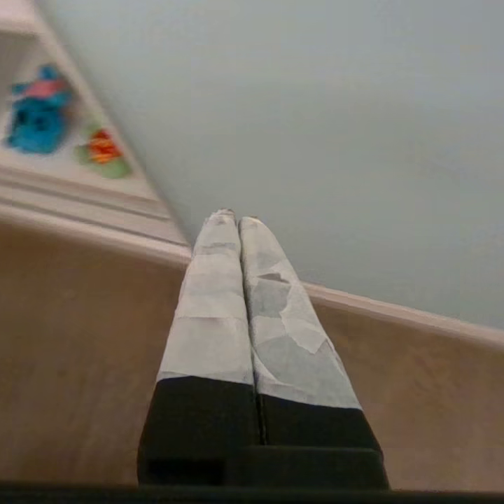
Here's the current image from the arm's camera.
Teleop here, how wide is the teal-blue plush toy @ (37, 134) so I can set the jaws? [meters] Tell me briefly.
The span of the teal-blue plush toy @ (37, 134) from edge to edge is 0.107 meters.
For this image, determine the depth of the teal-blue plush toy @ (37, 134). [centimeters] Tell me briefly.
The distance between the lens and the teal-blue plush toy @ (37, 134) is 93.3 centimeters.
